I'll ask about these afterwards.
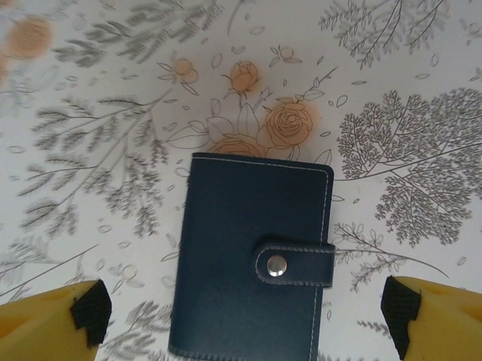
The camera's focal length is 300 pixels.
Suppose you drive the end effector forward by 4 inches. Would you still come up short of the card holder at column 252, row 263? No.
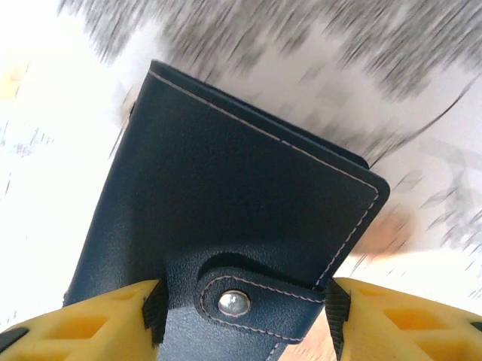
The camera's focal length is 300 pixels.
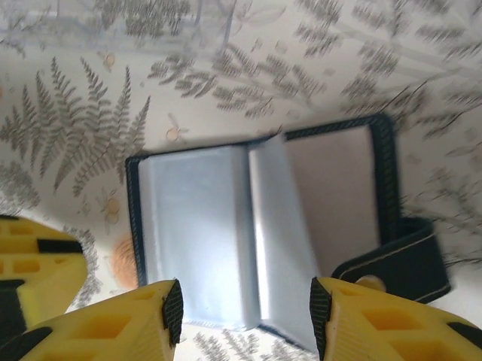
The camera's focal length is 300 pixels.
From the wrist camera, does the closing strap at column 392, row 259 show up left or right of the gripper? Right.
